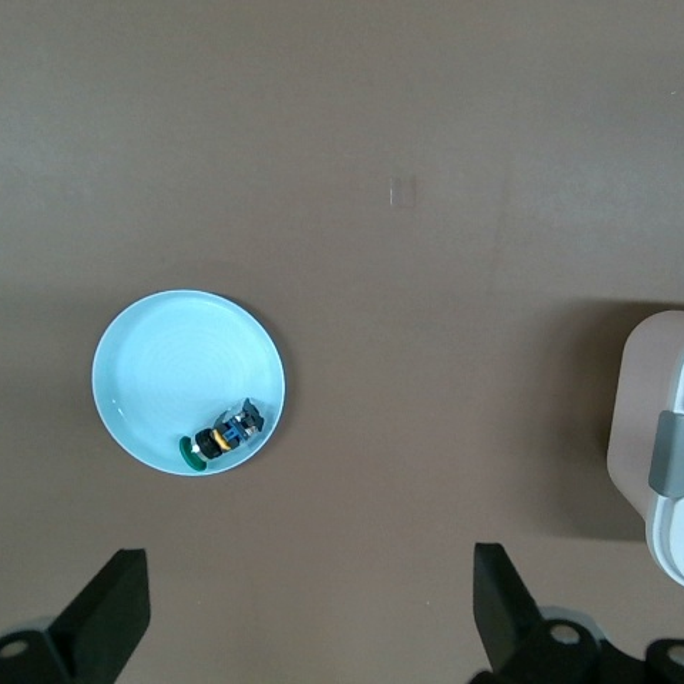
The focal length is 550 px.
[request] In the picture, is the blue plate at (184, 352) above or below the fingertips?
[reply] above
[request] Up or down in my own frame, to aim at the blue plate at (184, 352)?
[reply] up
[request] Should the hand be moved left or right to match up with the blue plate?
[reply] left
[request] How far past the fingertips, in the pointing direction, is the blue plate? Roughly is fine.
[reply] 381mm
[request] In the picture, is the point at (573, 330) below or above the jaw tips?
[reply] above
